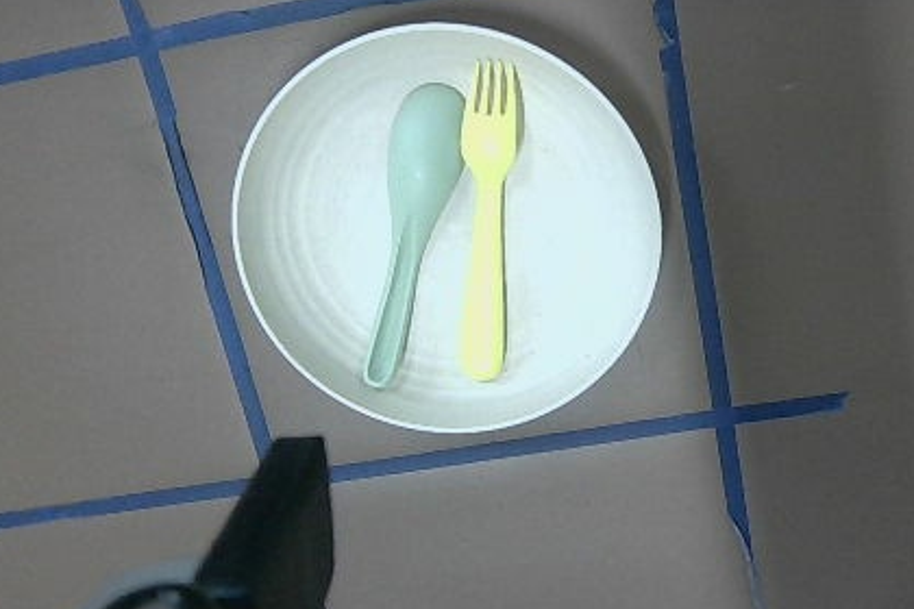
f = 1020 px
Query: what's the forward distance to the plate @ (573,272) from the fingertips along the gripper's pointing direction
Result: 33 centimeters
Query: what's the forward distance to the fork from the fingertips along the gripper's pointing direction
Result: 32 centimeters
Query: how far sideways is the fork from the tool tip
Result: left: 5 centimeters
